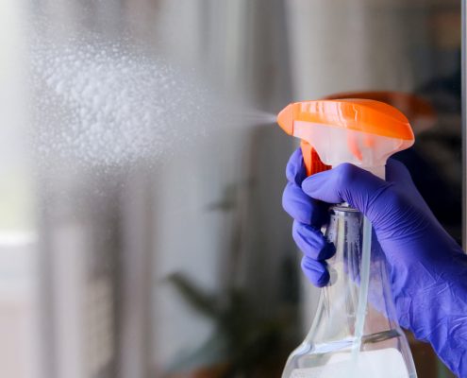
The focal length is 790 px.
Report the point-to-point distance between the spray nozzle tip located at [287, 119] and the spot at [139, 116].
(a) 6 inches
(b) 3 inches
a

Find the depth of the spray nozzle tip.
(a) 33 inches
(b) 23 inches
b

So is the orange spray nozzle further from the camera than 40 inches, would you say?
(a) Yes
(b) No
b

